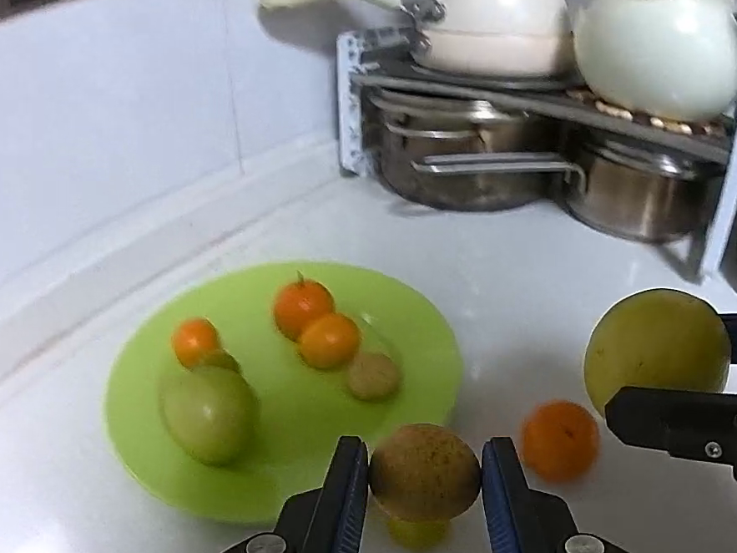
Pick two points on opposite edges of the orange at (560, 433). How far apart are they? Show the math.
True size ≈ 4.1 cm
Opposite edges: (560, 400), (560, 482)
Size in the image = 482 − 400 = 82 px
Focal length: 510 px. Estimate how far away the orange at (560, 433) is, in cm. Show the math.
Depth = focal length × true size / size in the image = 510 × 4.1 / 82 = 25.5 cm
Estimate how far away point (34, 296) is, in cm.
30.8
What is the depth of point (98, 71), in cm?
29.8
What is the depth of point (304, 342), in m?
0.301
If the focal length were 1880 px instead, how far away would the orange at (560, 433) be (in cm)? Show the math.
Depth = focal length × true size / size in the image = 1880 × 4.1 / 82 = 94.0 cm
